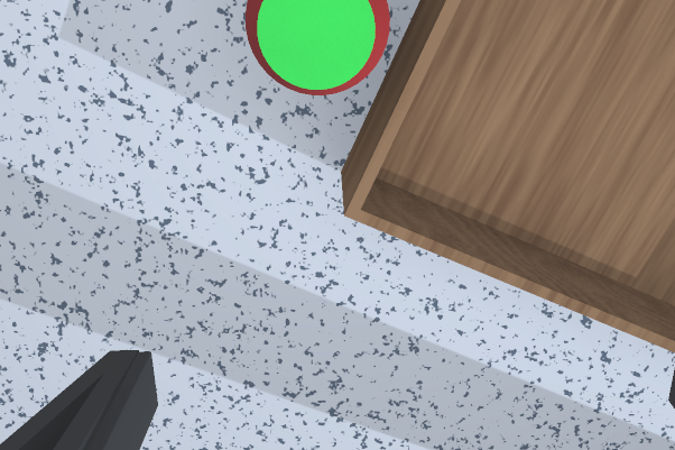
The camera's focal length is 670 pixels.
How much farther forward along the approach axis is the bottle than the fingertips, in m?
~0.085m
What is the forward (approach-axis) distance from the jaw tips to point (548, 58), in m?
~0.180m
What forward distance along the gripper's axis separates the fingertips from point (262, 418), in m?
~0.173m
